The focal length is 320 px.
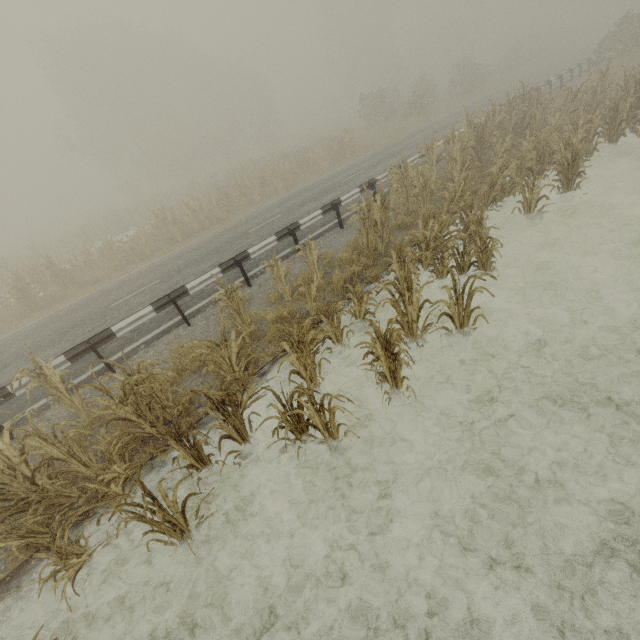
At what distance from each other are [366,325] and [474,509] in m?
3.74

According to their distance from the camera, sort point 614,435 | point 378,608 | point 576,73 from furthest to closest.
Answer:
1. point 576,73
2. point 614,435
3. point 378,608

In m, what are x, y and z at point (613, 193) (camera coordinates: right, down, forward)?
(8.41, -3.62, 9.16)

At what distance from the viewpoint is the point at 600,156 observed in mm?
11156

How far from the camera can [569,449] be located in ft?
13.5

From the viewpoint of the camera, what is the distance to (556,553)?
3334mm

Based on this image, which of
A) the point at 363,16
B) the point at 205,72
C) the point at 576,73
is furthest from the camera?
the point at 363,16

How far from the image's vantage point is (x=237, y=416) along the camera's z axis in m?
4.88

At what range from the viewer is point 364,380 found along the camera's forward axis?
6.11 metres

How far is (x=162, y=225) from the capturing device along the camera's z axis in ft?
56.3

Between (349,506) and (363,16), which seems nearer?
(349,506)

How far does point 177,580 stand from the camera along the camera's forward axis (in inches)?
165

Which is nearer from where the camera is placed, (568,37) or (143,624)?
(143,624)

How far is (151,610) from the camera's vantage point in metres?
3.98

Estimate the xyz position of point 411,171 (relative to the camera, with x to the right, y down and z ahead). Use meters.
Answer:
(2.86, -4.64, 10.01)

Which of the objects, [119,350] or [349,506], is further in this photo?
[119,350]

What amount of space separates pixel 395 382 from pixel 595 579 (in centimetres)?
286

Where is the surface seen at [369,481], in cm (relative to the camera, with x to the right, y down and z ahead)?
(70, 228, 451)

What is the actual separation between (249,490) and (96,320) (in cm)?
813

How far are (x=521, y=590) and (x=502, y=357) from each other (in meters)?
3.38
